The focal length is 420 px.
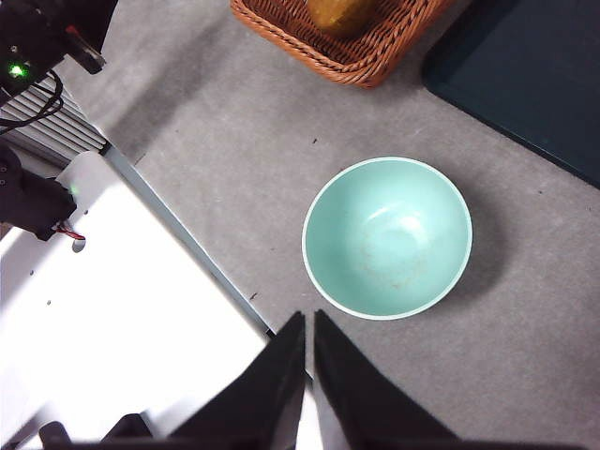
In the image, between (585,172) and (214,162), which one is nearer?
(585,172)

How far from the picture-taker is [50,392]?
1.395 feet

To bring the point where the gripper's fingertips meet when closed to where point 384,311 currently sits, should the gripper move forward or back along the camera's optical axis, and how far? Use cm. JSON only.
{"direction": "forward", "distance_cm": 17.0}

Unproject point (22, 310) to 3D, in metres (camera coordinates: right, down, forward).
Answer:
(-0.319, 0.097, 0.474)

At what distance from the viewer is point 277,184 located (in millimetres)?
408

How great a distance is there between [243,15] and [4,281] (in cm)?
40.8

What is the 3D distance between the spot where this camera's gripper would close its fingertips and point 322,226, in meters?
0.206

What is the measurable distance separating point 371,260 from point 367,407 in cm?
27.5

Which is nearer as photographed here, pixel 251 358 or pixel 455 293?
pixel 455 293

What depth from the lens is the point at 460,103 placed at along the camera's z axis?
0.361 metres

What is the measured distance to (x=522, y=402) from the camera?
0.286m

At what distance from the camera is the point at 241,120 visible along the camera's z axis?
44.8 cm

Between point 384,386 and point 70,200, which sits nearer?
point 384,386

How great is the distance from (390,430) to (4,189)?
1.526 feet

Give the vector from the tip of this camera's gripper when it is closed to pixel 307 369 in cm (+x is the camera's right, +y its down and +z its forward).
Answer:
(-0.1, 8.9, 22.0)

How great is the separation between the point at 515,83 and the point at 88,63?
1.188ft

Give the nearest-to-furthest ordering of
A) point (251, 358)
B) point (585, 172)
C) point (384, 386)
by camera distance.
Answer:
point (384, 386) → point (585, 172) → point (251, 358)

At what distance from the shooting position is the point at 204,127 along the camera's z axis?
462mm

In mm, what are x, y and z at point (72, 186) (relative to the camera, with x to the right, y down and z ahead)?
(-279, -45, 505)

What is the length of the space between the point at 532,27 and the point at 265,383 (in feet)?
1.294

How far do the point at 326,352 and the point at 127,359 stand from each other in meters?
0.372

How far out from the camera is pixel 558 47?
0.347 metres

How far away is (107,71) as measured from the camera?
54.9 cm

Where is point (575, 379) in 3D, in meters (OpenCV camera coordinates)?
(0.177, 0.103, 0.280)

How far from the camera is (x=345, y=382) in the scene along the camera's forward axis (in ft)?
0.269

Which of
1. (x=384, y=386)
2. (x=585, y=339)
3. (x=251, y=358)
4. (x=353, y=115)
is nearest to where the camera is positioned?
(x=384, y=386)

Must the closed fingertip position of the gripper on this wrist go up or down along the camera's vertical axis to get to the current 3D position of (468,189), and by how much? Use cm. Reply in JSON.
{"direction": "up", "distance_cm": 5.7}
